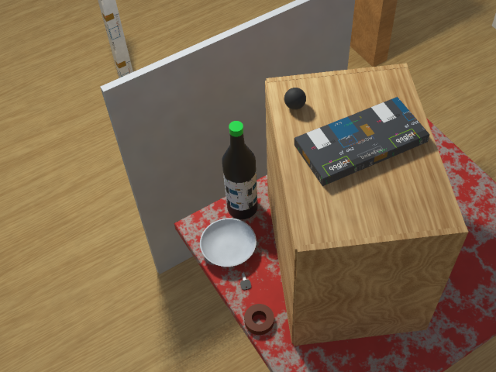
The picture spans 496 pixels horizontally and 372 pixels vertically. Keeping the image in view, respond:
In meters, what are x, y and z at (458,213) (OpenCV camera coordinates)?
(0.361, 0.047, 1.139)

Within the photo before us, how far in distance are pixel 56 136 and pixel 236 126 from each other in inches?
59.40

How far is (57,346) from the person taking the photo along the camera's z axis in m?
2.168

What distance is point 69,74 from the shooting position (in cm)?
291.6

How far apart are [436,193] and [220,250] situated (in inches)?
22.90

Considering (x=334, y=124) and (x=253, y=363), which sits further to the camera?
(x=253, y=363)

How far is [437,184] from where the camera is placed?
1176mm

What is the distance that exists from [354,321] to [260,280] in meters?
0.258

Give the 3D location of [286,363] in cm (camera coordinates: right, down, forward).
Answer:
(8.1, 37.6, 140.2)

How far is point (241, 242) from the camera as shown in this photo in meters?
1.579

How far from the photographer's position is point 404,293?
1.278 m

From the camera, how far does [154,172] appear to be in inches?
74.84

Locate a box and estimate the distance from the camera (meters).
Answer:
(360, 140), 1.213 meters

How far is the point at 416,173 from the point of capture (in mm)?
1192

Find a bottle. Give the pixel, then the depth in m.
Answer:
(239,175), 1.479 m

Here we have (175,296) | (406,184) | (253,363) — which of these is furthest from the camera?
(175,296)

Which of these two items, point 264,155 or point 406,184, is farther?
point 264,155

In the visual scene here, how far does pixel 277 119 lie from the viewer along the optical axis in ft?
4.207

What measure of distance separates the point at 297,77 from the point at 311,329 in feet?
1.696
